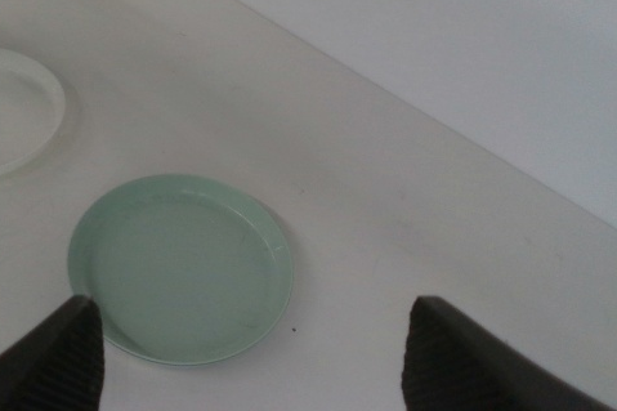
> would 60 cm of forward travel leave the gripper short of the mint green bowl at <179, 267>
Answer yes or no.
no
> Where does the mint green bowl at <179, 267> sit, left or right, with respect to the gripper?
left
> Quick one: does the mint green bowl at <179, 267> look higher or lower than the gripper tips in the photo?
higher
